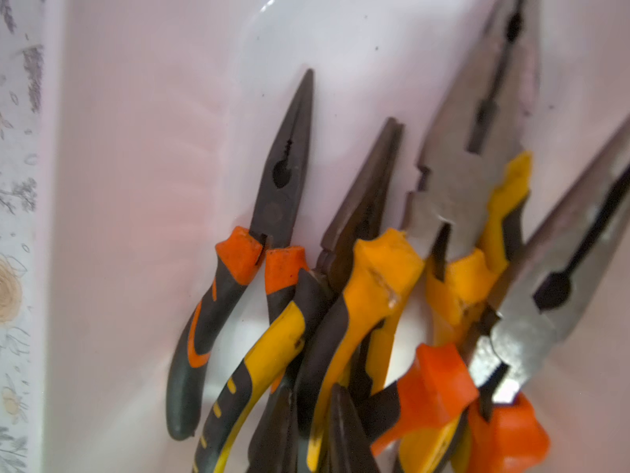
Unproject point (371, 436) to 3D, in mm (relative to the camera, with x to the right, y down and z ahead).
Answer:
(17, 57, 78)

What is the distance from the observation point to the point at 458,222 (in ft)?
0.266

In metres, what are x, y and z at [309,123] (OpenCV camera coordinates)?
(-0.002, -0.042, 0.106)

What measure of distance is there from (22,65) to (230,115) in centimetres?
12.3

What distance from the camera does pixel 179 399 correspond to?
0.114 metres

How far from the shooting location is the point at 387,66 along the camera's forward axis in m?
0.106

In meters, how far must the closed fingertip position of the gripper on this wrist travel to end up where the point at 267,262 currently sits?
0.050

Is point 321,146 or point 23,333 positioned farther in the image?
point 23,333

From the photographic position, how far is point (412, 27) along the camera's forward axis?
10.3 centimetres

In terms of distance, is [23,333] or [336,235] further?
[23,333]

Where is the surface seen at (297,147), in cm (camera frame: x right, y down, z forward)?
(-0.7, -3.3, 10.5)

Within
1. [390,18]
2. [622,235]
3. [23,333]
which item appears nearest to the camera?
[622,235]

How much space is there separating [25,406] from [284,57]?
0.798 feet

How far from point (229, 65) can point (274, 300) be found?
0.308 feet

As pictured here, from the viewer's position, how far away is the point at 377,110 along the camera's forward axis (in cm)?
10.8

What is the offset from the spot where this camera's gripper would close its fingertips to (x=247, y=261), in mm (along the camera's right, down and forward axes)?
(-29, -44, 14)

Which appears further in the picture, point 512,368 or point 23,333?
point 23,333

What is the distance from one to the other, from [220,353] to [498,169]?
138mm

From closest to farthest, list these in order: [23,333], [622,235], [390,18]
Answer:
1. [622,235]
2. [390,18]
3. [23,333]

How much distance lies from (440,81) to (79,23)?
4.41 inches

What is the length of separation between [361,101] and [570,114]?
0.075 metres

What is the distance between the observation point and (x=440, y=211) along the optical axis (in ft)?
0.267

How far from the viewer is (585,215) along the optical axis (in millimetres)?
72

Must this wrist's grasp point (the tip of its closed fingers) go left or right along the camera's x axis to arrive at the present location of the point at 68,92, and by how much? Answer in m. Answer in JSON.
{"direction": "left", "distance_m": 0.064}

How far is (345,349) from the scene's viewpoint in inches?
3.10

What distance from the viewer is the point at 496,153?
0.263 ft

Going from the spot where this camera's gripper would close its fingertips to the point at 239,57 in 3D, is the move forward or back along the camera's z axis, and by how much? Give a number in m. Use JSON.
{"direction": "forward", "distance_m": 0.021}
